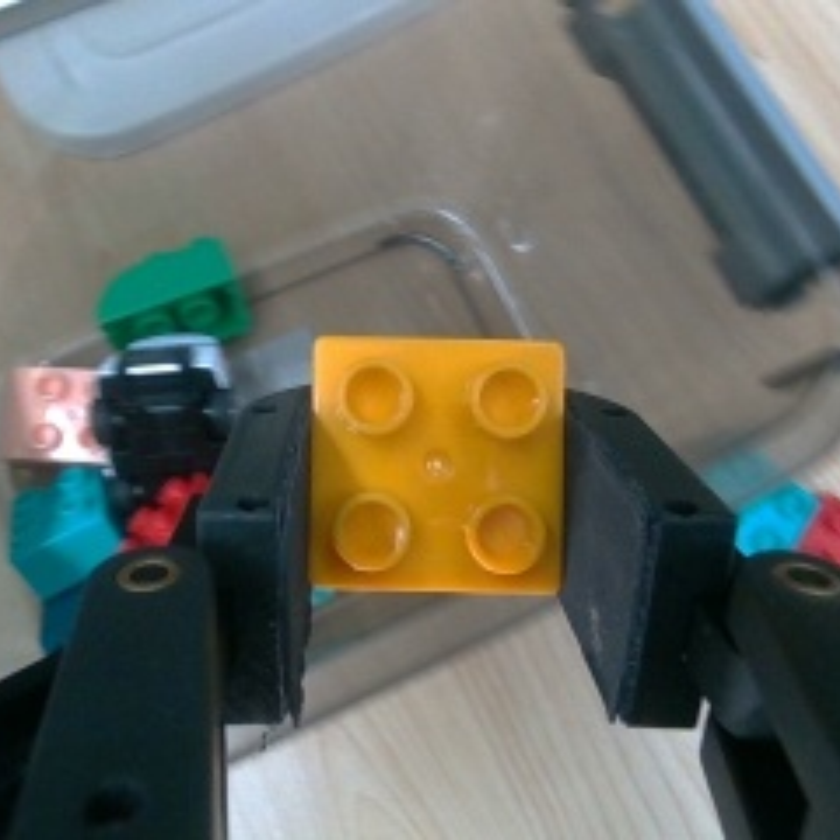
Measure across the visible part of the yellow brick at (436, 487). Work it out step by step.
Real span ≈ 3.4 cm
Edges: (434, 588), (439, 340)
Apparent span = √((439 - 434)² + (588 - 340)²) = 248 px
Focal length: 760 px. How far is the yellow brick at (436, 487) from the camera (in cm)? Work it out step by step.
Distance = focal length · real span / apparent span = 760 · 3.4 / 248 = 10.4 cm
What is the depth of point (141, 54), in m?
0.310
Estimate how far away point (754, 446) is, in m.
0.147
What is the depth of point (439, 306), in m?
0.289
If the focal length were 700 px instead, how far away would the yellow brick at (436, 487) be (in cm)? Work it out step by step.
Distance = focal length · real span / apparent span = 700 · 3.4 / 248 = 9.6 cm
